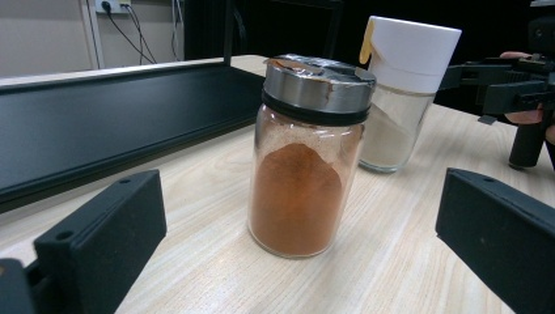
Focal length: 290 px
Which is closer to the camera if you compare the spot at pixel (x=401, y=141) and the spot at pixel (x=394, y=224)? the spot at pixel (x=394, y=224)
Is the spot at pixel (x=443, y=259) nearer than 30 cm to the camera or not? yep
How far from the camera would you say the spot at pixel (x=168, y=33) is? approximately 165.8 cm
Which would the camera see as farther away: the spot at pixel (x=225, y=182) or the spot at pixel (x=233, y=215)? the spot at pixel (x=225, y=182)
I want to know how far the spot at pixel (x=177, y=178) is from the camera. approximately 23.2 cm
